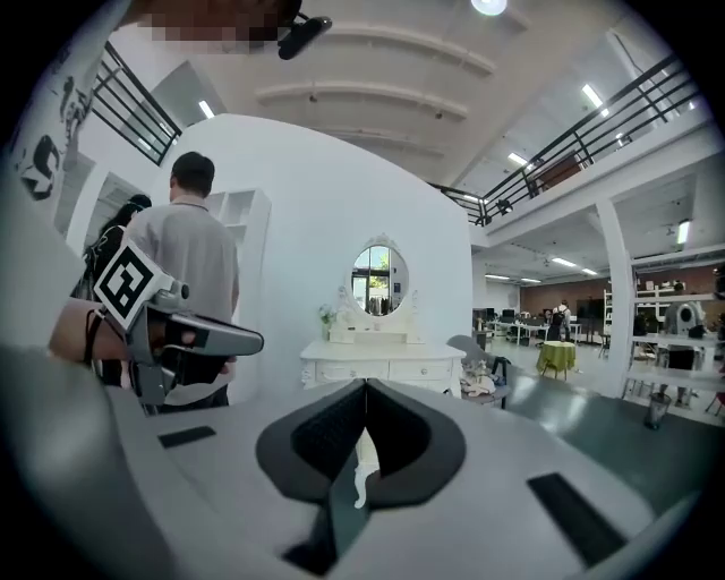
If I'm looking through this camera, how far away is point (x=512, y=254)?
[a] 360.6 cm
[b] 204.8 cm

[a]

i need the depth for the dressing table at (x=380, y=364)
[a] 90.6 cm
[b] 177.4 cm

[a]

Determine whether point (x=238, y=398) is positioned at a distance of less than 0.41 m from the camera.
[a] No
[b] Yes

[a]

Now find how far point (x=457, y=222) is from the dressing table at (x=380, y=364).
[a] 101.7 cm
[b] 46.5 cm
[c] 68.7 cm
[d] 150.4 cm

[d]

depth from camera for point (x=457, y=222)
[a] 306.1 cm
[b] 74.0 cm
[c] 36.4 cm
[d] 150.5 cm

[d]

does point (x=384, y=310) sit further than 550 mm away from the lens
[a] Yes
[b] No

[a]

